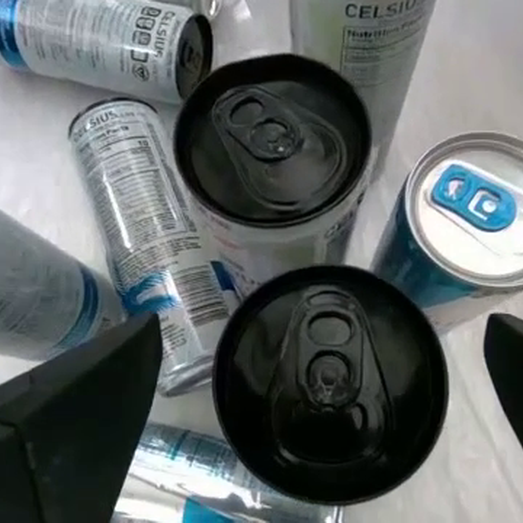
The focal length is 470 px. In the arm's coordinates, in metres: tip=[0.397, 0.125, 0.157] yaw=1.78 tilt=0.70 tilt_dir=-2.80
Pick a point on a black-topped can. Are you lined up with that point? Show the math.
Black-topped can: pixel (329, 369)
Where the gripper would land if lowered vertically: (328, 340)
Error right in the picture ≈ 0.000 m
Error up in the picture ≈ -0.006 m
Picture right, in the arm's axes = (cos(yaw), sin(yaw)) = (cos(1.78), sin(1.78)) = (-0.208, 0.978)
Picture up, in the arm's axes = (-sin(yaw), cos(yaw)) = (-0.978, -0.208)
Move = error right × picture right + error up × picture up = 0.000 × (-0.208, 0.978) + (-0.006) × (-0.978, -0.208) = (0.006, 0.001) m
Goal = tip + move = (0.397, 0.125) + (0.006, 0.001) = (0.403, 0.126) m
Distance to move = √(0.006² + 0.001²) = 0.006 m
Lined up (within 0.02 m)? 0.006 < 0.02, so yes
